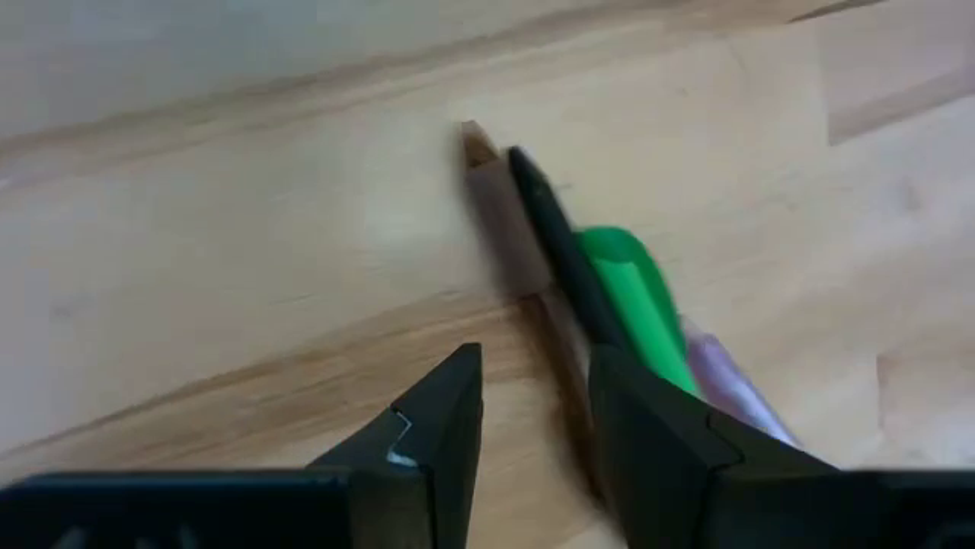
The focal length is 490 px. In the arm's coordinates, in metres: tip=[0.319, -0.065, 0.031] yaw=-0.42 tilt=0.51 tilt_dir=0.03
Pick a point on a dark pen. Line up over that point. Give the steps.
Dark pen: at (556, 250)
Where the gripper would land: (468, 328)
Offset right in the picture ≈ 0.021 m
Offset up in the picture ≈ 0.022 m
Picture right, in the arm's axes = (cos(yaw), sin(yaw)) = (cos(-0.42), sin(-0.42)) = (0.913, -0.408)
Picture up, in the arm's axes = (-sin(yaw), cos(yaw)) = (0.408, 0.913)
Move = offset right · picture right + offset up · picture up = 0.021 · (0.913, -0.408) + 0.022 · (0.408, 0.913) = (0.028, 0.012) m
Target = tip + move = (0.319, -0.065) + (0.028, 0.012) = (0.347, -0.053) m
Length of the move = √(0.028² + 0.012²) = 0.030 m
Already lined up (within 0.02 m)? 0.030 ≥ 0.02, so no
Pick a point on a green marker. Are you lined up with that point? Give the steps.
Green marker: at (632, 304)
Where the gripper would land: (468, 328)
Offset right in the picture ≈ 0.044 m
Offset up in the picture ≈ 0.007 m
Picture right, in the arm's axes = (cos(yaw), sin(yaw)) = (cos(-0.42), sin(-0.42)) = (0.913, -0.408)
Picture up, in the arm's axes = (-sin(yaw), cos(yaw)) = (0.408, 0.913)
Move = offset right · picture right + offset up · picture up = 0.044 · (0.913, -0.408) + 0.007 · (0.408, 0.913) = (0.043, -0.012) m
Target = tip + move = (0.319, -0.065) + (0.043, -0.012) = (0.362, -0.077) m
Length of the move = √(0.043² + (-0.012)²) = 0.045 m
Lined up (within 0.02 m)? 0.045 ≥ 0.02, so no
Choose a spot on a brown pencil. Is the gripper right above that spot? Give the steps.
Brown pencil: at (512, 244)
Where the gripper would land: (468, 328)
Offset right in the picture ≈ 0.011 m
Offset up in the picture ≈ 0.025 m
Picture right, in the arm's axes = (cos(yaw), sin(yaw)) = (cos(-0.42), sin(-0.42)) = (0.913, -0.408)
Picture up, in the arm's axes = (-sin(yaw), cos(yaw)) = (0.408, 0.913)
Move = offset right · picture right + offset up · picture up = 0.011 · (0.913, -0.408) + 0.025 · (0.408, 0.913) = (0.020, 0.018) m
Target = tip + move = (0.319, -0.065) + (0.020, 0.018) = (0.339, -0.047) m
Length of the move = √(0.020² + 0.018²) = 0.027 m
Lined up (within 0.02 m)? 0.027 ≥ 0.02, so no
